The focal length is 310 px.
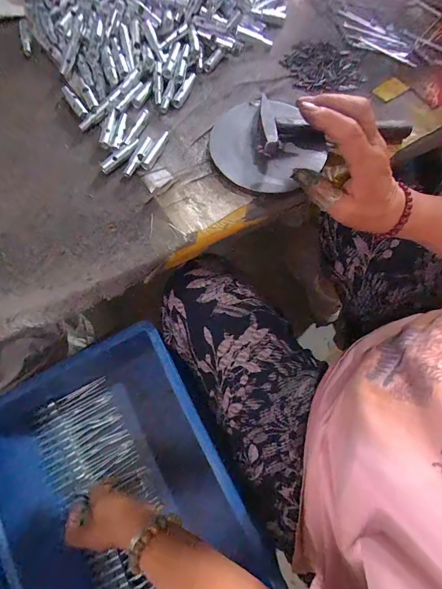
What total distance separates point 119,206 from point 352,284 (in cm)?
37.8

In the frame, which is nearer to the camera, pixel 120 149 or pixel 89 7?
pixel 120 149

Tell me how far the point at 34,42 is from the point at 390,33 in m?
0.476

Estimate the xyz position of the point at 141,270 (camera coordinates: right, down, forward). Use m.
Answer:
(-0.077, -0.024, 0.304)

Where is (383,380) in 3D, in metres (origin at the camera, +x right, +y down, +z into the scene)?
(0.159, 0.084, 0.302)

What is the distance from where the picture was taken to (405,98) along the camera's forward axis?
15.53 inches

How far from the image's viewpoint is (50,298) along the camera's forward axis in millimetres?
284

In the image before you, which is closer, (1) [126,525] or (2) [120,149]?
(2) [120,149]

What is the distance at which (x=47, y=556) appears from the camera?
17.84 inches

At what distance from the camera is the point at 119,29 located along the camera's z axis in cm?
36.6

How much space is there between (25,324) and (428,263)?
1.623ft

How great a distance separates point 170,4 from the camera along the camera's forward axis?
0.371 meters

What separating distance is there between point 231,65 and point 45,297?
0.353 metres

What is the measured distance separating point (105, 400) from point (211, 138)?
0.456 m

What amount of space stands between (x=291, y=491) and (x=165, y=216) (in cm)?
35.5

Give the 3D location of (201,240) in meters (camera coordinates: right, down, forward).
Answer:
(-0.020, -0.055, 0.313)

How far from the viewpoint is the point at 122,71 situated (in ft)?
1.174

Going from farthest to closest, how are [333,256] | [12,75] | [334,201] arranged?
[333,256]
[12,75]
[334,201]

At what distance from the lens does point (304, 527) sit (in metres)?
0.361

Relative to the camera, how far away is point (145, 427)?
1.786 feet

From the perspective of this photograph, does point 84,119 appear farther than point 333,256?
No

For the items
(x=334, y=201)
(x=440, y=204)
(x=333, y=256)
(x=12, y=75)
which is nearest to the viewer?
(x=334, y=201)

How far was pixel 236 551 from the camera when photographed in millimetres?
471
